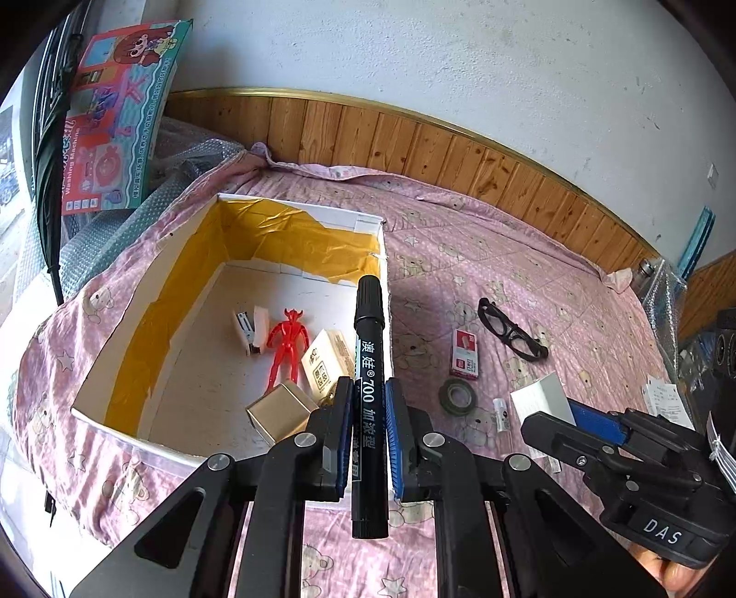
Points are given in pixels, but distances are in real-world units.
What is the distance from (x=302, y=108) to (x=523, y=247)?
0.69 m

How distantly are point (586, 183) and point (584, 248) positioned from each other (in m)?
0.23

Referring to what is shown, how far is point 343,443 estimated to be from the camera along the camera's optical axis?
8.0 cm

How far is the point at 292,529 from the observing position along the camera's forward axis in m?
0.05

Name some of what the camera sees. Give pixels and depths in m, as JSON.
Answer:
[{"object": "black marker", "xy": [370, 368], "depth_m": 0.124}, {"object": "box", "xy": [142, 288], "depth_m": 0.195}]

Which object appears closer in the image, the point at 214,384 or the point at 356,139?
the point at 214,384

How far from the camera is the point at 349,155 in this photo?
2.098 ft

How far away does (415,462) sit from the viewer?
0.237 feet

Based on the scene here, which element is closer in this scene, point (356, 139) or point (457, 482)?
point (457, 482)

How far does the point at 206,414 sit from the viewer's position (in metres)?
0.24

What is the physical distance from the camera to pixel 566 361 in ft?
1.38

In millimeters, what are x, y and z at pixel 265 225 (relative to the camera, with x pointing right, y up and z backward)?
(-136, 114, -344)

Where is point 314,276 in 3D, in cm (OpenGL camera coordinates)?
(-7.8, 5.2, -40.6)

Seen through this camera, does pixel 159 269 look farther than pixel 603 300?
No

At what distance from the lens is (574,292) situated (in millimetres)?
611

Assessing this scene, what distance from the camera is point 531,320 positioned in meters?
0.47

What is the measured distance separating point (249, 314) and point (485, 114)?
676 millimetres

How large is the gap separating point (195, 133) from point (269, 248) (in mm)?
466
